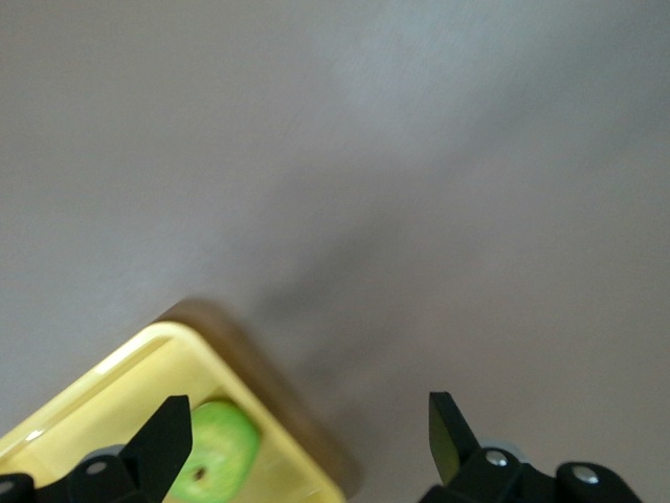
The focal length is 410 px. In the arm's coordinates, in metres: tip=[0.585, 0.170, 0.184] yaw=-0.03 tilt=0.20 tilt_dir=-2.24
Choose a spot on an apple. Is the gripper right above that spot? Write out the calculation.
Apple: at (226, 439)
Spot straight below the gripper: (348, 263)
Error right in the picture ≈ -0.099 m
Error up in the picture ≈ -0.139 m
Picture right, in the arm's axes = (cos(yaw), sin(yaw)) = (cos(-0.03), sin(-0.03)) = (1.000, -0.030)
Picture up, in the arm's axes = (-sin(yaw), cos(yaw)) = (0.030, 1.000)
Move = error right × picture right + error up × picture up = -0.099 × (1.000, -0.030) + (-0.139) × (0.030, 1.000) = (-0.103, -0.136) m
Target = tip + move = (0.585, 0.170) + (-0.103, -0.136) = (0.482, 0.034) m
Distance to move = √((-0.103)² + (-0.136)²) = 0.171 m
Lined up (within 0.02 m)? 0.171 ≥ 0.02, so no
